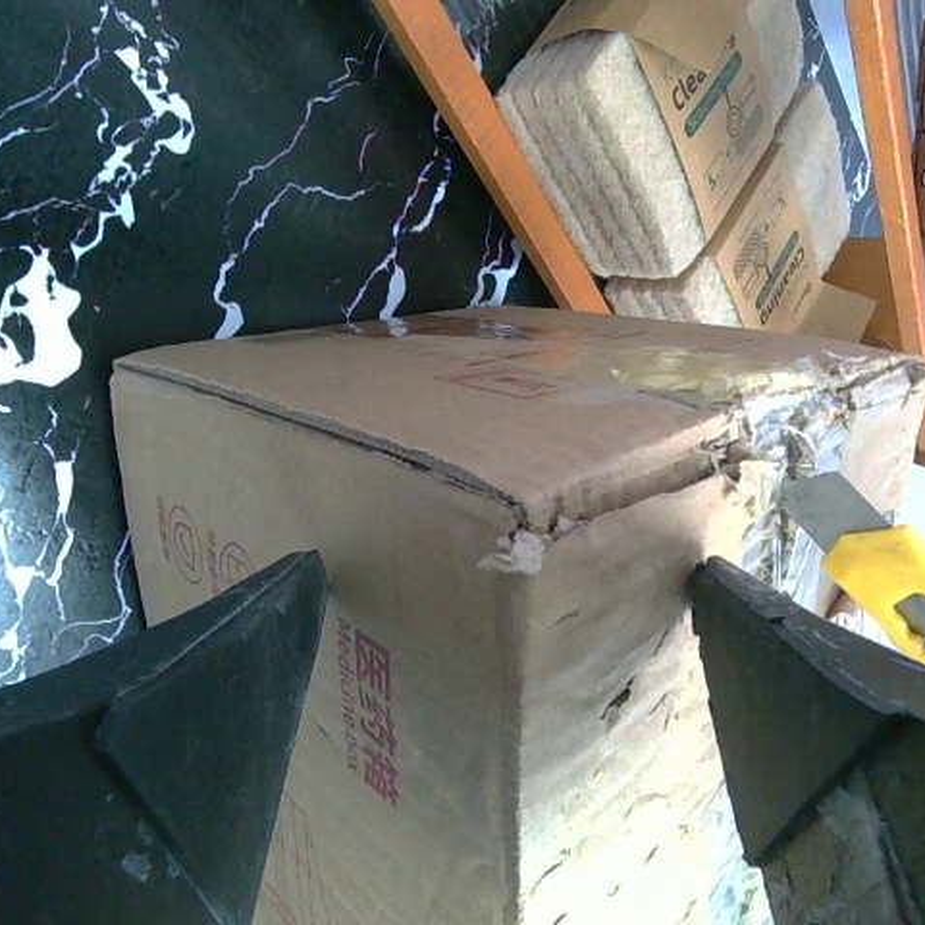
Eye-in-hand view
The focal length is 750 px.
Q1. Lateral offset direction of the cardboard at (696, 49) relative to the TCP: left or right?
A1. Right.

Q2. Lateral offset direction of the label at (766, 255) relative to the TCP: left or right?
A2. Right.

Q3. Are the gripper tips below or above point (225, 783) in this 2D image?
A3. Above.

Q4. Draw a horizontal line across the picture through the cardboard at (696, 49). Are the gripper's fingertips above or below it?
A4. Below.

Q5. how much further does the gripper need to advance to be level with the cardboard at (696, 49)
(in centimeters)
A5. 22.7 cm.

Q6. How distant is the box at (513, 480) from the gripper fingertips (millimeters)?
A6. 39 mm.

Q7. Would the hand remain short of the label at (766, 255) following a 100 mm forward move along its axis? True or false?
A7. True.

